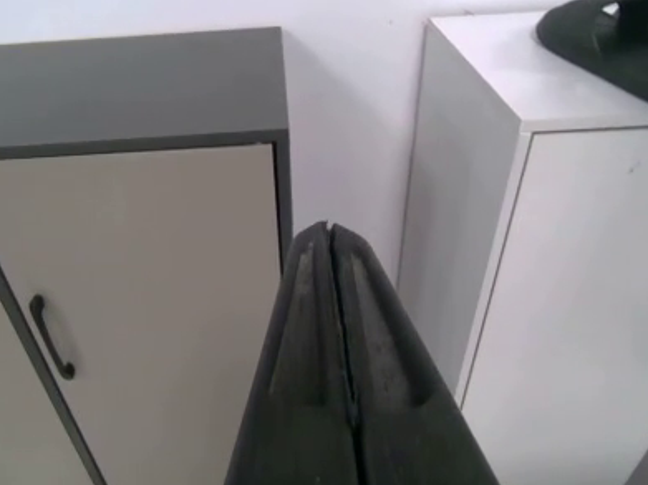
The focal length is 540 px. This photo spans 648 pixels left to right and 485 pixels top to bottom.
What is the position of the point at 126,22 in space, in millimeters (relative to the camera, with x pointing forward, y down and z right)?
(578, -233, -210)

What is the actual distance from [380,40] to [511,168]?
27.2 centimetres

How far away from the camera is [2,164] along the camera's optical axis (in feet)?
1.249

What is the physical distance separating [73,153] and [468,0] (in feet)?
1.449

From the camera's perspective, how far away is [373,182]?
2.388ft

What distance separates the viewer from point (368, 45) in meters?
0.623

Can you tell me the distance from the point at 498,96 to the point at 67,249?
1.175 ft

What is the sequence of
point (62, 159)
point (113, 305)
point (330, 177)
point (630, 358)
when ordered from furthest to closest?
1. point (330, 177)
2. point (630, 358)
3. point (113, 305)
4. point (62, 159)

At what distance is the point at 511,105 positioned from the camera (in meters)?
0.421

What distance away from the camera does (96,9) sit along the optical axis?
1.863 feet

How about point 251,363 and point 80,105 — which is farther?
point 251,363

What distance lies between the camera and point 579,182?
1.411ft

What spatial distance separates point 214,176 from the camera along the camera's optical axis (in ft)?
1.299

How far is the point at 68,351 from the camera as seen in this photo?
497 millimetres

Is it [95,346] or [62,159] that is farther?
[95,346]

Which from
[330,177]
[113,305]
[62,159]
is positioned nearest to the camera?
[62,159]

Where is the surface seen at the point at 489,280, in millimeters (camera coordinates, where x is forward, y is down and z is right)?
(488, 33, 142)

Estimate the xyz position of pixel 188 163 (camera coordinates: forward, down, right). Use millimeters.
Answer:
(389, -57, -98)

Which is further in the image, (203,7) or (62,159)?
(203,7)

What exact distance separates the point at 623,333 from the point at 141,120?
476mm

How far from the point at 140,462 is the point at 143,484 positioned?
4.9 centimetres

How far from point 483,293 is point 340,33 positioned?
0.321 m

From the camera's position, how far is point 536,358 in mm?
556
